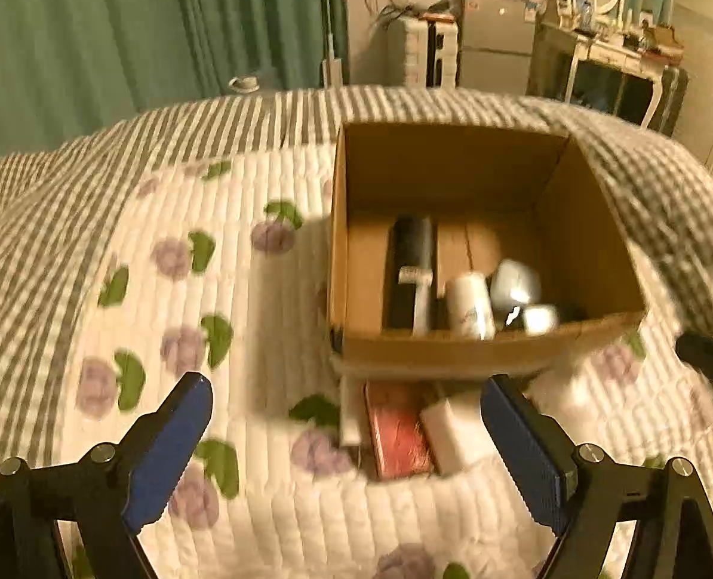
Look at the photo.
From where this photo was taken, how far away is the white block near (454,433) (m)? Digits only.
0.228
please estimate depth for the pale blue case near (514,279)
Measure in m. Digits only.
0.302
Looking at this photo, what's the depth of the black cylinder near (411,261) (m)? Digits only.
0.319
How far does the white bottle near (470,307) lie from the point of view of this shot (m)? Digits only.
0.286
Camera distance of the spot at pixel (437,548) (m)? Digits only.
0.194
What's the range from the camera to the spot at pixel (240,212) (m)? Digits only.
0.366
The floral quilt near (168,321): more than 0.15 m from the lens or not?
yes
